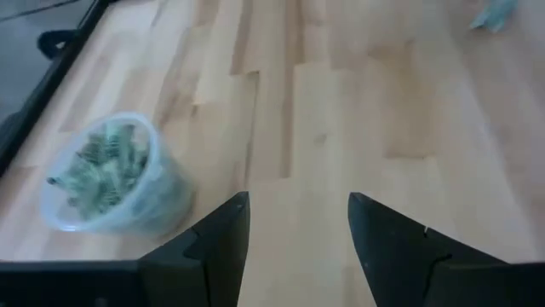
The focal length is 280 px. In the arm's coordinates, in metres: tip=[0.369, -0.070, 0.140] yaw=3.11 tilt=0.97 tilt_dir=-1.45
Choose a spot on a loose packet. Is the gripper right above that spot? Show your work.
Loose packet: at (493, 15)
Where the gripper would land: (325, 273)
Offset right in the picture ≈ 0.208 m
Offset up in the picture ≈ 0.244 m
Picture right, in the arm's axes = (cos(yaw), sin(yaw)) = (cos(3.11), sin(3.11)) = (-1.000, 0.032)
Picture up, in the arm's axes = (-sin(yaw), cos(yaw)) = (-0.032, -1.000)
Move = offset right × picture right + offset up × picture up = 0.208 × (-1.000, 0.032) + 0.244 × (-0.032, -1.000) = (-0.216, -0.237) m
Goal = tip + move = (0.369, -0.070) + (-0.216, -0.237) = (0.153, -0.307) m
Distance to move = √((-0.216)² + (-0.237)²) = 0.321 m
Lined up (within 0.02 m)? 0.321 ≥ 0.02, so no
